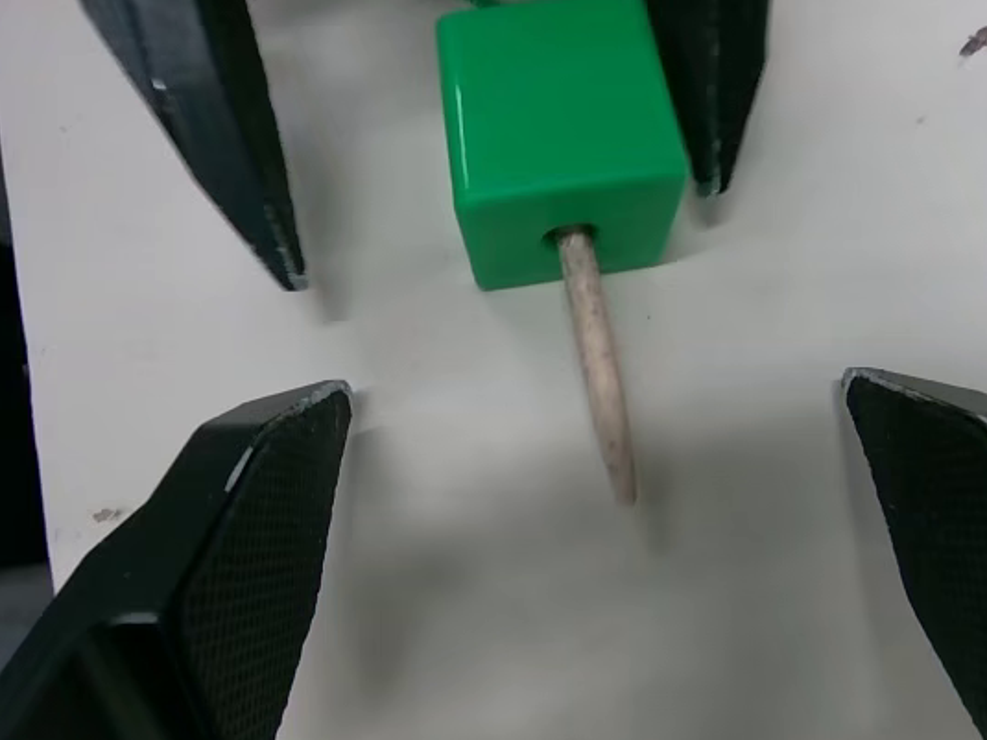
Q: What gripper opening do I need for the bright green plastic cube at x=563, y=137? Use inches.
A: Roughly 1.1 inches
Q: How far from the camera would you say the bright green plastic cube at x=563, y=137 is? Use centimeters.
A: Roughly 8.9 centimeters
